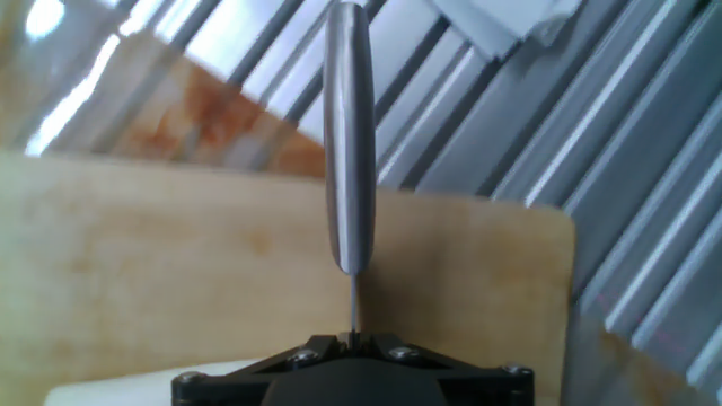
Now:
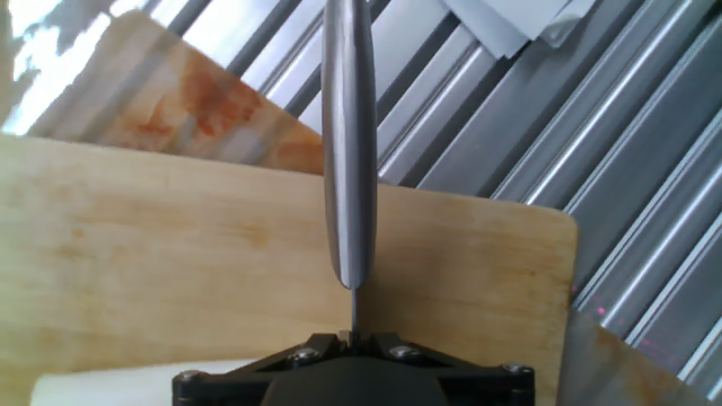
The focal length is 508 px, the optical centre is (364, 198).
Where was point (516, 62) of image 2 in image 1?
[507, 62]
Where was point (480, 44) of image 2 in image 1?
[471, 45]
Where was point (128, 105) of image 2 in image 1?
[133, 119]
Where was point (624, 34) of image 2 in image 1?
[619, 32]
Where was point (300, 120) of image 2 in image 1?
[301, 125]
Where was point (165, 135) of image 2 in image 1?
[171, 145]
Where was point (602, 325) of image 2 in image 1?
[606, 325]
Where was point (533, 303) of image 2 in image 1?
[534, 303]
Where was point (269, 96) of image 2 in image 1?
[270, 103]
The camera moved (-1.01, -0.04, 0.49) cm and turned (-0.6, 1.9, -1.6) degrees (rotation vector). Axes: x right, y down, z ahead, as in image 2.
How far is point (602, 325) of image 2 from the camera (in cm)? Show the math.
In image 1: (606, 325)
Lens distortion: small
With the camera's turn undone = (606, 325) rotated by (0.6, -1.9, 1.6) degrees = (582, 324)
Disparity in x = 582 - 602 = -20 px
Pixels from centre = 582 - 364 = 218 px
Depth = (focal length * move right - pixels from centre * move ahead) / disparity = (508 * (-1.01) - 218 * 0.49) / (-20) = (-513.08 - 106.82) / (-20) = -619.9 / (-20) = 31.0 cm
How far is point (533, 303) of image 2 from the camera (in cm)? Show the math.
In image 1: (534, 303)
Lens distortion: small
With the camera's turn undone = (534, 303) rotated by (0.6, -1.9, 1.6) degrees = (512, 301)
Disparity in x = 512 - 533 = -21 px
Pixels from centre = 512 - 364 = 148 px
Depth = (focal length * move right - pixels from centre * move ahead) / disparity = (508 * (-1.01) - 148 * 0.49) / (-21) = (-513.08 - 72.52) / (-21) = -585.6 / (-21) = 27.9 cm
